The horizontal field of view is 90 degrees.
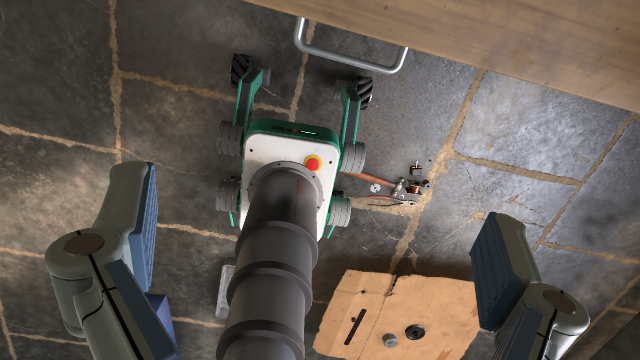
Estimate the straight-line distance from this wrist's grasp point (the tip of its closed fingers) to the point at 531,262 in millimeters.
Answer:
71

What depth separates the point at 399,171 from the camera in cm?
125.6

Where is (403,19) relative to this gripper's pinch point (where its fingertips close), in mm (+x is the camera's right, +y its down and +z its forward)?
(77, -164, 175)

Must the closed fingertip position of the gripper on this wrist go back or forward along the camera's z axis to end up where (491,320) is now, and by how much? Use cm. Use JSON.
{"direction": "back", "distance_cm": 2.7}

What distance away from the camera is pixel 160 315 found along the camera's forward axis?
1.498m

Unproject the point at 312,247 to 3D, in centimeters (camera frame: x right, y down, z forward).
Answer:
(-1.5, 13.2, 62.2)

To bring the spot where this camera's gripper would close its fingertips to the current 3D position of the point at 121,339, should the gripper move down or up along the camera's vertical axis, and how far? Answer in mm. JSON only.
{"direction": "down", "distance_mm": 18}

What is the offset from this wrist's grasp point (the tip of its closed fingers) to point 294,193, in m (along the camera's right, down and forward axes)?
(-0.058, 0.017, 0.569)

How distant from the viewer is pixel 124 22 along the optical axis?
39.08 inches

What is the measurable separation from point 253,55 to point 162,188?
645 mm

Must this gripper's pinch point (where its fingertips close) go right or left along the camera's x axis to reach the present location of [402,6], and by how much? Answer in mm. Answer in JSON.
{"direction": "right", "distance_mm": 75}

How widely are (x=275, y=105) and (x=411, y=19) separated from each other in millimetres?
864

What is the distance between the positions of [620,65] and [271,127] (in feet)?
2.067

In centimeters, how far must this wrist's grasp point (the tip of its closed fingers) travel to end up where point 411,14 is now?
25.6

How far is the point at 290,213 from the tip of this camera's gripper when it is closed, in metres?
0.505

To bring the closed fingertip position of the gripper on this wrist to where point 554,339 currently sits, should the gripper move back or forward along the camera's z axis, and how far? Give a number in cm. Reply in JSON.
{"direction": "back", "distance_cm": 4.4}

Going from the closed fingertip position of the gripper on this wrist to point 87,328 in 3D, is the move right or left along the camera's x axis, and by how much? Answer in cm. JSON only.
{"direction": "left", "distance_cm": 4.9}

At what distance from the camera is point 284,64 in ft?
3.475

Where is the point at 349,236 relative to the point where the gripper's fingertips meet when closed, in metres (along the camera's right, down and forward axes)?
(0.128, 0.236, 1.278)

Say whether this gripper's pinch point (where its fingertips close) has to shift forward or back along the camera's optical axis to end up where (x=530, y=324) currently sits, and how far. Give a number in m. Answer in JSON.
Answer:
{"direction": "back", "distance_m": 0.048}
